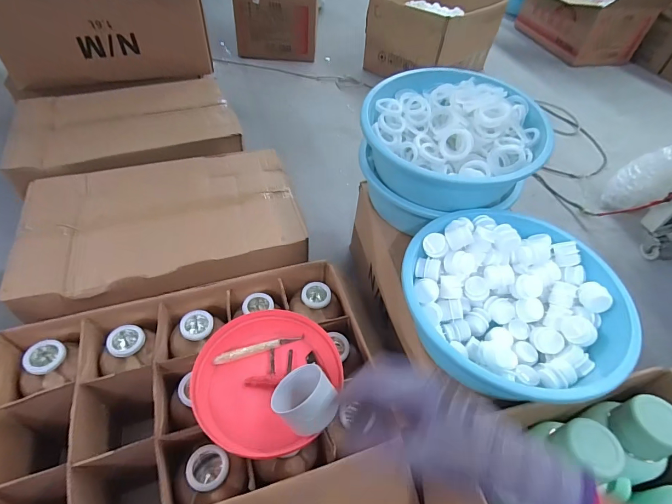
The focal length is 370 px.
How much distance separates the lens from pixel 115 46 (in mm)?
1113

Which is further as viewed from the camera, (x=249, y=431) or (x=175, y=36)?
(x=175, y=36)

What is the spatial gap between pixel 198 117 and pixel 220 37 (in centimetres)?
98.6

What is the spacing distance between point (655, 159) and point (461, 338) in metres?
1.115

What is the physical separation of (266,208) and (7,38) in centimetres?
89.9

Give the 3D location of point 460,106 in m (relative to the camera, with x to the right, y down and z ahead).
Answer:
(0.260, -0.305, 0.774)

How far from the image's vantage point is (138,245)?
2.570ft

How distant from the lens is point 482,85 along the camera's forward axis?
788 millimetres

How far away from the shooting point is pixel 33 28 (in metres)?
1.020

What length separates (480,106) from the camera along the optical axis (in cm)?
74.0

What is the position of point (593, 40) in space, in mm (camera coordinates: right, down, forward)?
(1420, -1166, 2045)

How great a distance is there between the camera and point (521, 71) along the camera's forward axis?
2.275 meters

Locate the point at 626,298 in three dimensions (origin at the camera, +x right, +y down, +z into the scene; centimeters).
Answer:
(46.7, 7.5, 59.8)

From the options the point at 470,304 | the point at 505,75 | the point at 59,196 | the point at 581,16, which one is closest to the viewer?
the point at 470,304

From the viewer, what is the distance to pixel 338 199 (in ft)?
4.351

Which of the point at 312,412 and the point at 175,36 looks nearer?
the point at 312,412

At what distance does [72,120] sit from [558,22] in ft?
8.150

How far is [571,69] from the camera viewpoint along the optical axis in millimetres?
2171

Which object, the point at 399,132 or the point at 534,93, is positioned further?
the point at 534,93

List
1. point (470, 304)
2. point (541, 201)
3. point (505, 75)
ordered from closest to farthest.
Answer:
point (470, 304) → point (541, 201) → point (505, 75)

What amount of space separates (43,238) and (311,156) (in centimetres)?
97.1

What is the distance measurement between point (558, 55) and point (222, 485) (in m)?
2.707

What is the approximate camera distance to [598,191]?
1408mm
